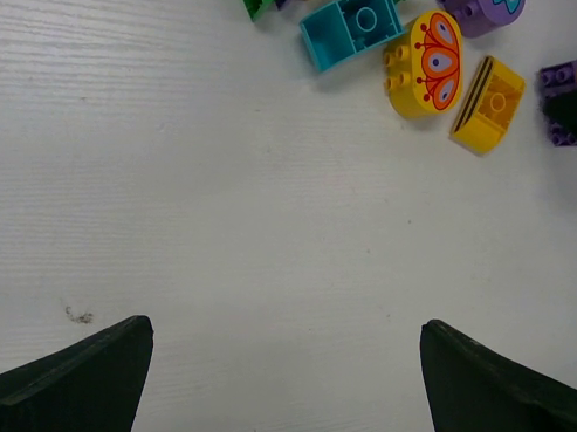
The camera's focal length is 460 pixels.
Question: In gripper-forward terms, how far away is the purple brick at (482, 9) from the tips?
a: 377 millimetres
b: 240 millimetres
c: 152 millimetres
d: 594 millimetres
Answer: b: 240 millimetres

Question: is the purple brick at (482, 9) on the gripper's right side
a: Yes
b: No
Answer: a: Yes

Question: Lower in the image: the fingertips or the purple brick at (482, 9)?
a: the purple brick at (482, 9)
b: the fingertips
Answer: b: the fingertips

